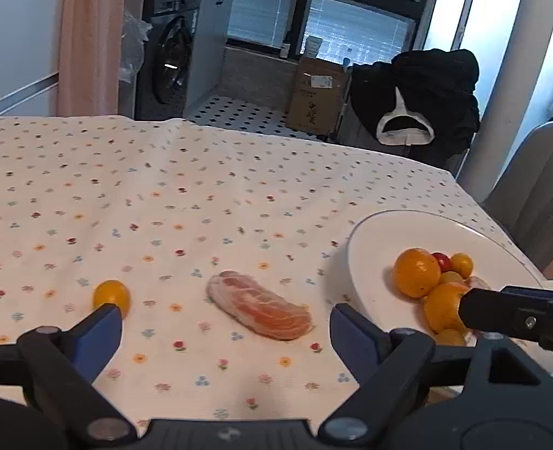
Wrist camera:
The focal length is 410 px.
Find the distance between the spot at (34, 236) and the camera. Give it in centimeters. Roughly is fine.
27
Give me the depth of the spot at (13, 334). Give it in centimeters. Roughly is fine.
20
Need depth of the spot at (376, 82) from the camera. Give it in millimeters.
1154
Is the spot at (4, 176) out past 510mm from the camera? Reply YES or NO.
NO
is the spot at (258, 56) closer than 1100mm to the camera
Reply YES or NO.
NO
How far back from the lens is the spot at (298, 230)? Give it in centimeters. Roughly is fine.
36
